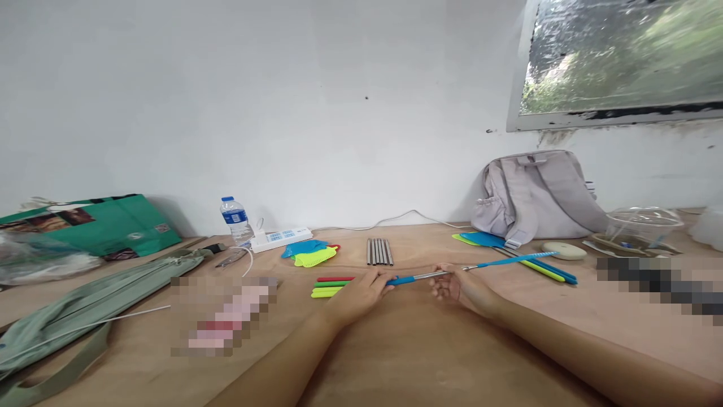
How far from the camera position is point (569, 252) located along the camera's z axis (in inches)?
17.60

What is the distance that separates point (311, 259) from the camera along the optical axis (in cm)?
49.7

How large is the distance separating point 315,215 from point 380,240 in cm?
30.9

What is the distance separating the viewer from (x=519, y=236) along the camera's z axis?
0.494m

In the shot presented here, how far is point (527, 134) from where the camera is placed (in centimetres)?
63.3

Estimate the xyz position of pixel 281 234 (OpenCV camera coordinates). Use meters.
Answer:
(-0.313, 0.141, 0.663)

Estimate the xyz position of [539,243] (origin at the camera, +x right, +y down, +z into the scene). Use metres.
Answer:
(0.491, 0.142, 0.513)

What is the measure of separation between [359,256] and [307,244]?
0.646ft

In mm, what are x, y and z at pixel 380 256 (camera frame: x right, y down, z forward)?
(39, 190, 503)

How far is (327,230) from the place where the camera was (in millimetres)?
743

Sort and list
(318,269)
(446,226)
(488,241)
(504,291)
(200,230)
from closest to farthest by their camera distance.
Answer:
(504,291) < (318,269) < (488,241) < (446,226) < (200,230)

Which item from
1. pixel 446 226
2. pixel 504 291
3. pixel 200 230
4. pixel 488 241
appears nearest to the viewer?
pixel 504 291

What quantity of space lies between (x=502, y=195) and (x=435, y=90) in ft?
1.612

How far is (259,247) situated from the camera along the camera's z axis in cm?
59.0

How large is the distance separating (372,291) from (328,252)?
0.276 metres

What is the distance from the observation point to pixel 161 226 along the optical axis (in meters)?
0.694

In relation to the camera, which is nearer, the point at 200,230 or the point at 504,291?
the point at 504,291

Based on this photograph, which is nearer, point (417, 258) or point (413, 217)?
point (417, 258)

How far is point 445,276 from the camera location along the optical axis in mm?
345

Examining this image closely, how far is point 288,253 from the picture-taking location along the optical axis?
55.8cm

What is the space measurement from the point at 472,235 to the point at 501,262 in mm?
274

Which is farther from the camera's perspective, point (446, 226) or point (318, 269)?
point (446, 226)

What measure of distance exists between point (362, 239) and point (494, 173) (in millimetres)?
546
